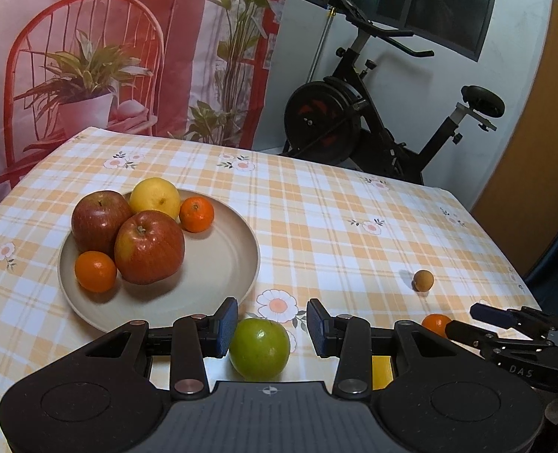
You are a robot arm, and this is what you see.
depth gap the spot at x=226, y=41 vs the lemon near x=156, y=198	46.7 centimetres
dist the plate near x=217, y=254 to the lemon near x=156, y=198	8.5 centimetres
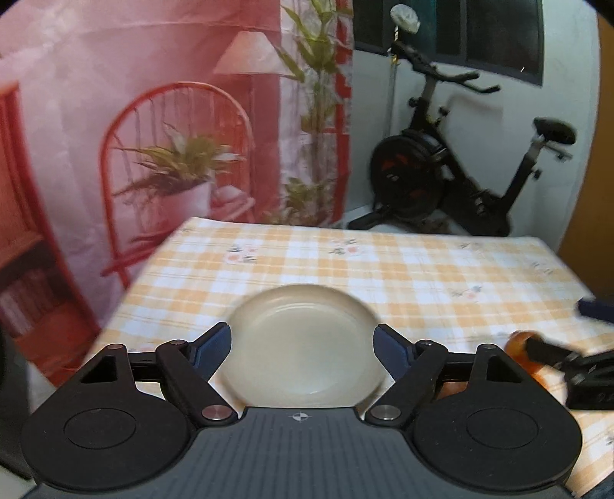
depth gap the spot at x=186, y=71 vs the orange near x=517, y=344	22.0 centimetres
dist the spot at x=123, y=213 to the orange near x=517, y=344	71.4 centimetres
